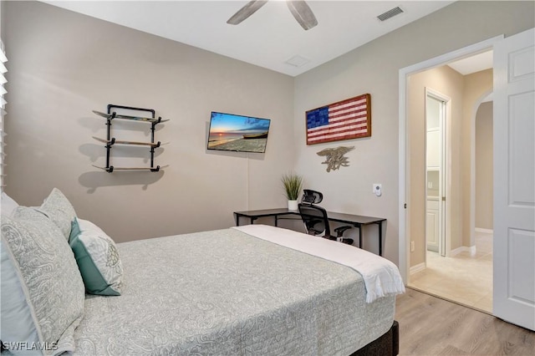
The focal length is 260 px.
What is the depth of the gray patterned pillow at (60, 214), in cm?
139.6
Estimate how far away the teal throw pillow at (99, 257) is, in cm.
114.4
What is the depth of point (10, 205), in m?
1.38
